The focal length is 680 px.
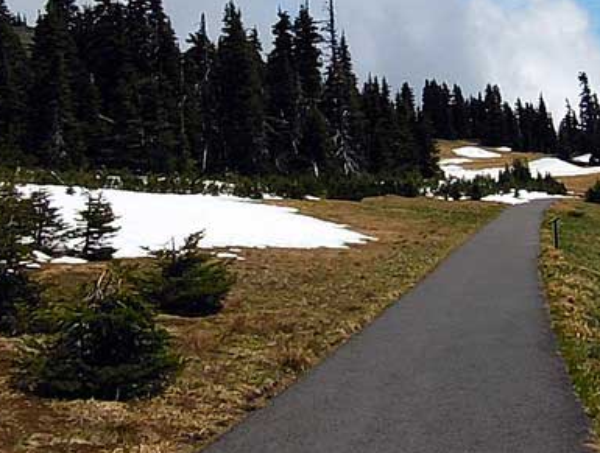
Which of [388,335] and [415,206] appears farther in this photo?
[415,206]

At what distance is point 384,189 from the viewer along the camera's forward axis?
57934 millimetres

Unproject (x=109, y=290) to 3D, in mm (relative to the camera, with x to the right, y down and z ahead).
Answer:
(-2686, 877, 10028)

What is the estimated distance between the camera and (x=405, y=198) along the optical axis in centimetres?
5806

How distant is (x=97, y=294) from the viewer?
9.97 m

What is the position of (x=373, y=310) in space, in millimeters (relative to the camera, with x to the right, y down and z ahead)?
(1668, 1846, 15302)

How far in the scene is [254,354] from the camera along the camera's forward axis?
12.1 m

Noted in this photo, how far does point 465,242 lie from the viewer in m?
31.1

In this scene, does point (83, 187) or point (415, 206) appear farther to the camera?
point (415, 206)

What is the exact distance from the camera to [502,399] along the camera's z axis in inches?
357

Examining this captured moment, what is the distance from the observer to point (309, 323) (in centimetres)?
1429

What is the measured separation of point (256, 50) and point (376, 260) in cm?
5647

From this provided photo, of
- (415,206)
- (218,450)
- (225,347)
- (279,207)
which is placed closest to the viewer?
(218,450)

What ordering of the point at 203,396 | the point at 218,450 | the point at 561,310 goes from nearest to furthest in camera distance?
1. the point at 218,450
2. the point at 203,396
3. the point at 561,310

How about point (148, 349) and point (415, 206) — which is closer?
point (148, 349)

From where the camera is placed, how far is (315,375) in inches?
413

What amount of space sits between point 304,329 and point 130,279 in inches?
155

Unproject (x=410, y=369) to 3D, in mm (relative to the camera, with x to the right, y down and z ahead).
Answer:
(1738, 2195, 10662)

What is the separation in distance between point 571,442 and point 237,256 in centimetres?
1750

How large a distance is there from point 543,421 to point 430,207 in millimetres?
44459

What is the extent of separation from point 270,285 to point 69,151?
40278 mm

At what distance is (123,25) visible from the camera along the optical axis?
6867 centimetres

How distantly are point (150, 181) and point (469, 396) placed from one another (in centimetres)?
3354
